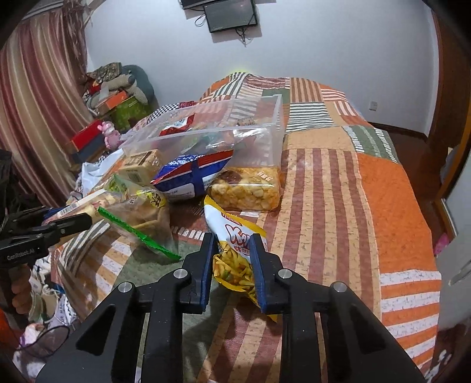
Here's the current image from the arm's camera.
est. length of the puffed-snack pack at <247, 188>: 7 cm
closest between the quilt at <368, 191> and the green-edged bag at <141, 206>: the green-edged bag
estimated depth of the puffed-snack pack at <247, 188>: 18 cm
